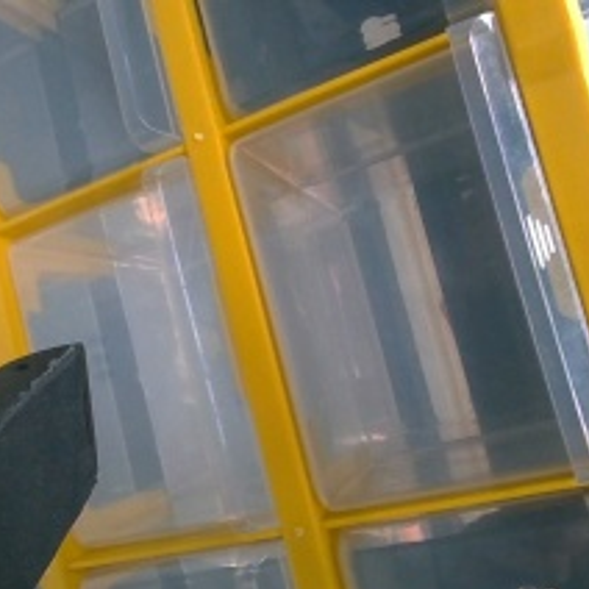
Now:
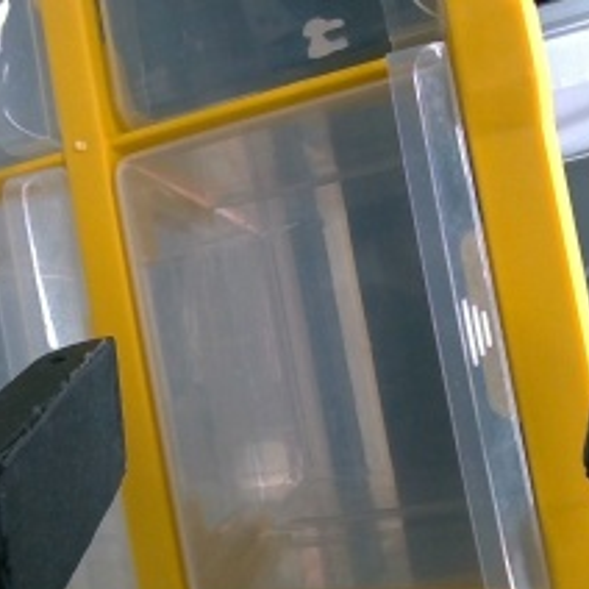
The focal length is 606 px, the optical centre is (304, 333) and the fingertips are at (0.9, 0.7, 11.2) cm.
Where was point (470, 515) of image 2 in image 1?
[549, 391]
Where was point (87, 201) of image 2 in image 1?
[208, 182]
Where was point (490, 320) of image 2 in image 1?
[551, 231]
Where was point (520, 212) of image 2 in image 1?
[572, 141]
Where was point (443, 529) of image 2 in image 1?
[521, 442]
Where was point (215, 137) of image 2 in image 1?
[306, 118]
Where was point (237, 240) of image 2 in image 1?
[321, 215]
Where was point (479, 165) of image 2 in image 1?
[531, 108]
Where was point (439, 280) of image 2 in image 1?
[506, 201]
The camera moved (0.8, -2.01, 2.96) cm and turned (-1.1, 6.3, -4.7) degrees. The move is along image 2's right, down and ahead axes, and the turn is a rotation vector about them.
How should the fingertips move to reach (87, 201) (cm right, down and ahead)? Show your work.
Same point in image 1: (208, 182)
Lens distortion: small
Corrected for the turn = (208, 182) rotated by (1.1, -6.3, 4.7) degrees = (151, 156)
Disparity in x = 151 − 87 = 64 px
Pixels from centre = 151 − 304 = -153 px
Depth = (focal length × move right − pixels from centre × move ahead) / disparity = (606 × 0.8 − (-153) × 2.96) / 64 = (484.8 − (-452.88)) / 64 = 937.68 / 64 = 14.7 cm
Right of the camera = (x − centre x) × depth / focal length = (87 − 304) × 14.7 / 606 = -5.3 cm
Down from the camera = (y − centre y) × depth / focal length = (201 − 333) × 14.7 / 606 = -3.2 cm
From the fingertips = (right, down, depth) − fingertips = (-5.3, -3.2, 14.7) − (0.9, 0.7, 11.2) = (-6.2, -3.9, 3.5) cm
Between the fingers? no
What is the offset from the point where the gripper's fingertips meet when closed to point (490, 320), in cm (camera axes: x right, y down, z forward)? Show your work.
Same point in image 1: (551, 231)
Lens distortion: small
Corrected for the turn = (551, 231) rotated by (1.1, -6.3, 4.7) degrees = (485, 240)
Disparity in y = 240 − 320 = -80 px
Pixels from centre = 240 − 333 = -93 px
Depth = (focal length × move down − pixels from centre × move ahead) / disparity = (606 × (-2.01) − (-93) × 2.96) / (-80) = (-1218.06 − (-275.28)) / (-80) = -942.78 / (-80) = 11.8 cm
Right of the camera = (x − centre x) × depth / focal length = (490 − 304) × 11.8 / 606 = 3.6 cm
Down from the camera = (y − centre y) × depth / focal length = (320 − 333) × 11.8 / 606 = -0.3 cm
From the fingertips = (right, down, depth) − fingertips = (3.6, -0.3, 11.8) − (0.9, 0.7, 11.2) = (2.7, -1.0, 0.6) cm
Between the fingers? maybe
